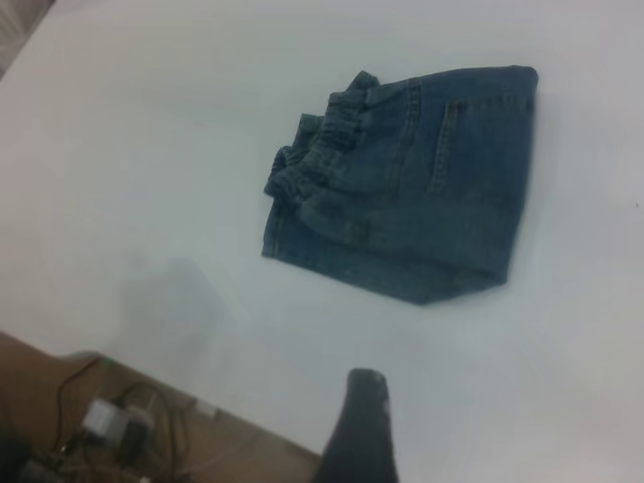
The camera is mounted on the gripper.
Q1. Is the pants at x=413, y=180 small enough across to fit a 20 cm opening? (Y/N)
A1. N

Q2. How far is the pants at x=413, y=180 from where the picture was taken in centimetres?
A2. 62.7 cm

